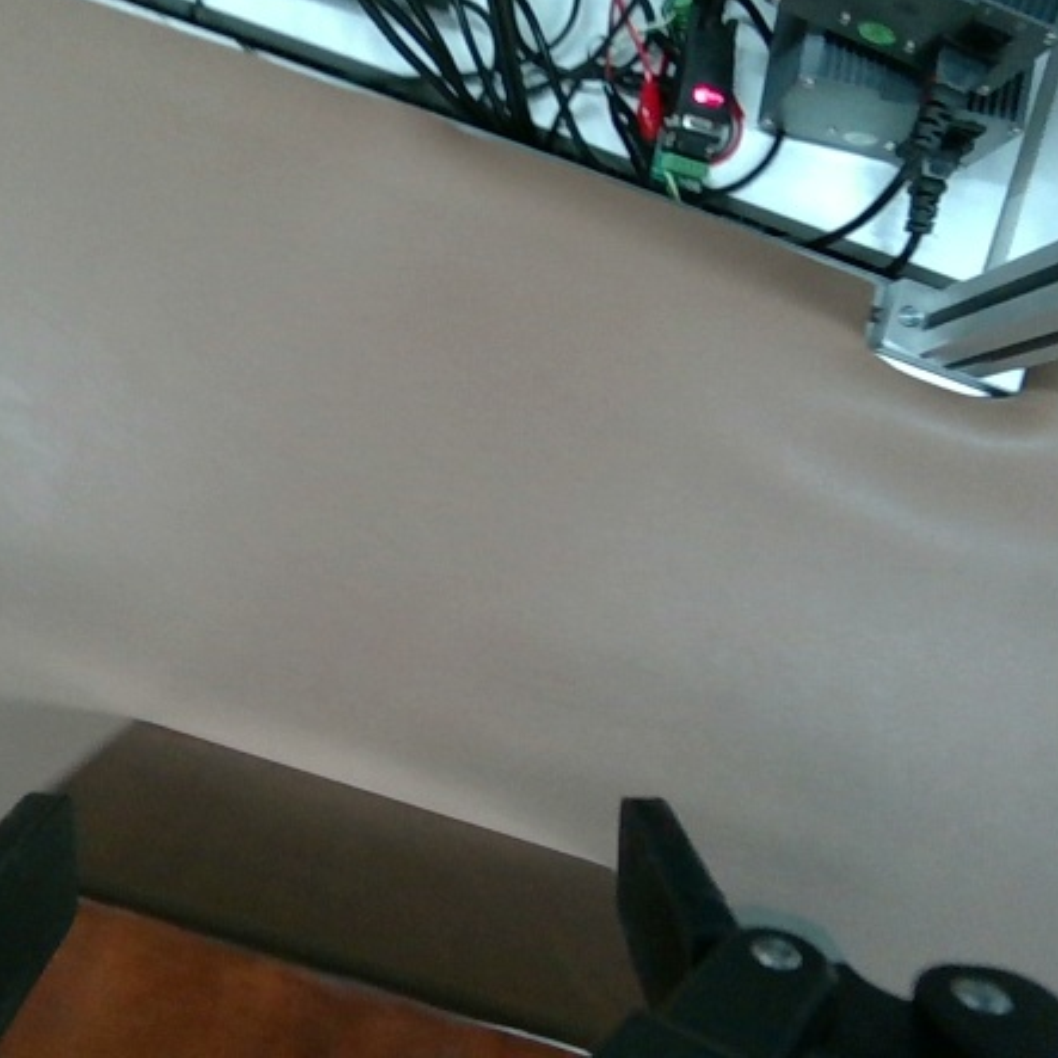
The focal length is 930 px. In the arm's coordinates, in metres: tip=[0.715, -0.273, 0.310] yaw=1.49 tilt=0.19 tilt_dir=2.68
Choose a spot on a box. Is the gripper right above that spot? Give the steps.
Box: pixel (280, 1023)
Spot straight below the gripper: (344, 669)
Offset right in the picture ≈ -0.020 m
Offset up in the picture ≈ -0.079 m
Picture right, in the arm's axes = (cos(yaw), sin(yaw)) = (cos(1.49), sin(1.49)) = (0.081, 0.997)
Picture up, in the arm's axes = (-sin(yaw), cos(yaw)) = (-0.997, 0.081)
Move = offset right × picture right + offset up × picture up = -0.020 × (0.081, 0.997) + (-0.079) × (-0.997, 0.081) = (0.077, -0.026) m
New position = tip + move = (0.715, -0.273) + (0.077, -0.026) = (0.792, -0.299) m
Length of the move = √(0.077² + (-0.026)²) = 0.081 m
Lined up (within 0.02 m)? 0.081 ≥ 0.02, so no
